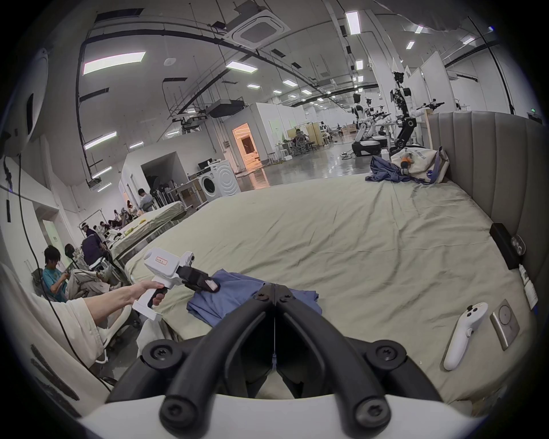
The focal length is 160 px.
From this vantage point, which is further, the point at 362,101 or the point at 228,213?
the point at 362,101

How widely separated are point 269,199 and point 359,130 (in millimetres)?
3656

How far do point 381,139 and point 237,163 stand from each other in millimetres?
5861

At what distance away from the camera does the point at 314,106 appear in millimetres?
6250

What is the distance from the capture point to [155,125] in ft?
17.331

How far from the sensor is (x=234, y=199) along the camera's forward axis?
1358 mm

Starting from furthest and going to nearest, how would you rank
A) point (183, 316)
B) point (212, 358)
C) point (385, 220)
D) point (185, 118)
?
point (185, 118) → point (385, 220) → point (183, 316) → point (212, 358)

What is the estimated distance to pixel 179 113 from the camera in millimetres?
5112

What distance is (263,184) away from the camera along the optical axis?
12.772 feet

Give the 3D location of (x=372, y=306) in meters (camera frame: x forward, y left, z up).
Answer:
(0.249, -0.190, -0.168)

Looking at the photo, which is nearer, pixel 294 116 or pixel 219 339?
pixel 219 339

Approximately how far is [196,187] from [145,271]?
3.453 m

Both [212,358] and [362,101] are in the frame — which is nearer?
[212,358]

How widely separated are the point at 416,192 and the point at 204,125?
8.551 meters

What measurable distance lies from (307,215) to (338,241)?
0.231 metres

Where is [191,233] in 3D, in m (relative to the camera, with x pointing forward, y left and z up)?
(0.930, 0.517, -0.087)

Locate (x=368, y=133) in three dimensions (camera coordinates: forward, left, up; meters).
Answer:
(3.416, -2.475, 2.272)

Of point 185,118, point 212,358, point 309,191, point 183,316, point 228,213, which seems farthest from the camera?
point 185,118

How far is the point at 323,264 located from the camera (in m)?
0.400

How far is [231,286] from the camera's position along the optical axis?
397mm

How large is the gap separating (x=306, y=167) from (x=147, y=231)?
3.859 meters

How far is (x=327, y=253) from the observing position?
0.428 metres

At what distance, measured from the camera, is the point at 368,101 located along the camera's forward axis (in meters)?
3.327
